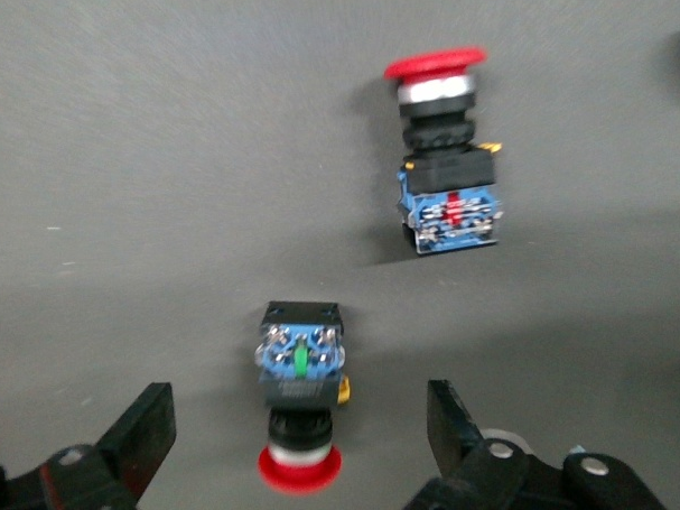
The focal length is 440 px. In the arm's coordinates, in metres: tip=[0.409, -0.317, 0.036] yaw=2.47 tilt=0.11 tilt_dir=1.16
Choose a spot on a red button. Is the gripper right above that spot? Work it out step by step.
Red button: pixel (300, 392)
Where the gripper would land: (303, 386)
Offset right in the picture ≈ -0.001 m
Offset up in the picture ≈ -0.003 m
Picture right, in the arm's axes = (cos(yaw), sin(yaw)) = (cos(2.47), sin(2.47)) = (-0.783, 0.622)
Picture up, in the arm's axes = (-sin(yaw), cos(yaw)) = (-0.622, -0.783)
Move = offset right × picture right + offset up × picture up = -0.001 × (-0.783, 0.622) + (-0.003) × (-0.622, -0.783) = (0.003, 0.002) m
New position = tip + move = (0.409, -0.317) + (0.003, 0.002) = (0.412, -0.315) m
Length of the move = √(0.003² + 0.002²) = 0.004 m
Lined up (within 0.02 m)? 0.004 < 0.02, so yes
